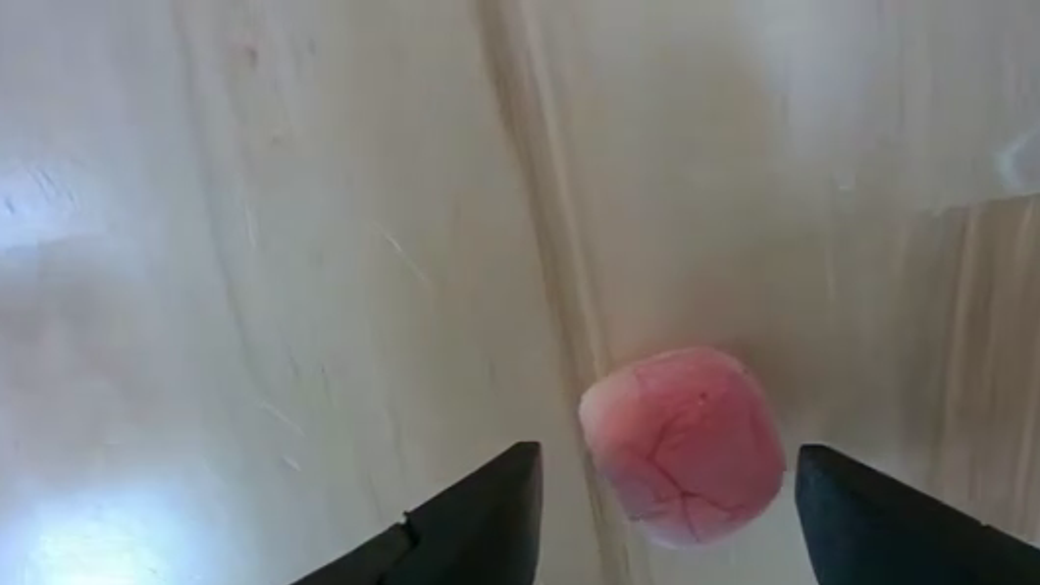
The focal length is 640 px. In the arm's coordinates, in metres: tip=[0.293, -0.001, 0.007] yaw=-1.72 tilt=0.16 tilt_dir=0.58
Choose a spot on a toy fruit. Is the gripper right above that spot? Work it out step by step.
Toy fruit: pixel (681, 446)
Spot straight below the gripper: (672, 470)
Error right in the picture ~ 0.001 m
Error up in the picture ~ 0.010 m
Picture right, in the arm's axes = (cos(yaw), sin(yaw)) = (cos(-1.72), sin(-1.72)) = (-0.149, -0.989)
Picture up, in the arm's axes = (-sin(yaw), cos(yaw)) = (0.989, -0.149)
Move = error right * picture right + error up * picture up = 0.001 * (-0.149, -0.989) + 0.010 * (0.989, -0.149) = (0.010, -0.002) m
New position = tip + move = (0.293, -0.001) + (0.010, -0.002) = (0.303, -0.003) m
Length of the move = sqrt(0.010**2 + (-0.002)**2) = 0.010 m
Lined up (within 0.02 m)? 0.010 < 0.02, so yes
